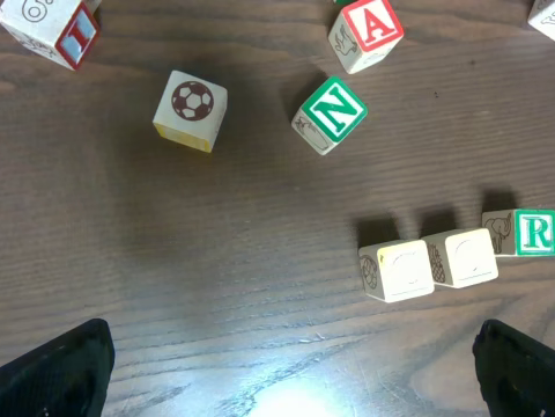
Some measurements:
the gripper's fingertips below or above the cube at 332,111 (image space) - below
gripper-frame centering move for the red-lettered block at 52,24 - 0.12 m left; 0.07 m up
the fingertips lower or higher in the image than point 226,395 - higher
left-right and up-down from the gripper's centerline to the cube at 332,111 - 0.02 m right; 0.03 m up
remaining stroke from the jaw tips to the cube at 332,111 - 0.14 m
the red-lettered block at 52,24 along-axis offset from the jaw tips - 0.14 m
